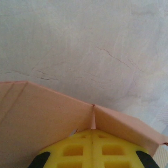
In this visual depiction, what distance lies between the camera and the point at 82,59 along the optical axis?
122 millimetres

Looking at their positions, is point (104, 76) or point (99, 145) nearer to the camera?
point (99, 145)

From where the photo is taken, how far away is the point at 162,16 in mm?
161

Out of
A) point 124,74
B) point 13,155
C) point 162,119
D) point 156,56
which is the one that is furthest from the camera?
point 162,119

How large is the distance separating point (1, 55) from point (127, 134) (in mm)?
86

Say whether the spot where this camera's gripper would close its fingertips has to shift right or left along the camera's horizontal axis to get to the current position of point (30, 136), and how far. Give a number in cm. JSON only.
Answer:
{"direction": "left", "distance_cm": 3.0}

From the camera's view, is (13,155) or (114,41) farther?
(114,41)

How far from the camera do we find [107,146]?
0.069m

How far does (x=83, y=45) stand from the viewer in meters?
0.116

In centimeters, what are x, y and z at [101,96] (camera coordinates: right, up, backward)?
(2.2, -1.5, -16.7)

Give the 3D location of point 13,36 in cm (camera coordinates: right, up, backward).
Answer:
(-4.2, 2.8, -8.4)

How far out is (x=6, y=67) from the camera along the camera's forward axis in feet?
0.294

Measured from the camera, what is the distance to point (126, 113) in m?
0.236

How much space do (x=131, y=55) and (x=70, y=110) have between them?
0.388 ft

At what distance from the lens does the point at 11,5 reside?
3.00 inches

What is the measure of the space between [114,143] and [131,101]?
0.167 m

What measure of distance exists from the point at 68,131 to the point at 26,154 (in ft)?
0.075

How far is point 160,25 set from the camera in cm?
16.9

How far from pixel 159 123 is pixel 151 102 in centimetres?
20.9

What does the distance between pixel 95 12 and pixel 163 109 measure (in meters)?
0.379

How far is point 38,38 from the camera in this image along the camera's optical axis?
92mm

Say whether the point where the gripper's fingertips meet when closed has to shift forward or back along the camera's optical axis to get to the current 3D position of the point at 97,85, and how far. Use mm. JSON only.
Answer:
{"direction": "forward", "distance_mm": 60}

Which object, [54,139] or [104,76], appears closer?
[54,139]

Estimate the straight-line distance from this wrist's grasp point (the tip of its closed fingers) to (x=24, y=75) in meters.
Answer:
0.063

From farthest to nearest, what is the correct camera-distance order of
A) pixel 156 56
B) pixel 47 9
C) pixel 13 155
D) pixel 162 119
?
pixel 162 119, pixel 156 56, pixel 47 9, pixel 13 155

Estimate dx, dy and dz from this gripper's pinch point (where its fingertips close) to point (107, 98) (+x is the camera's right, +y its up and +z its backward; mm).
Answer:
(24, 16, -84)

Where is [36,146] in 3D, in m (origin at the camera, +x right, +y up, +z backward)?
(-0.023, -0.030, -0.067)
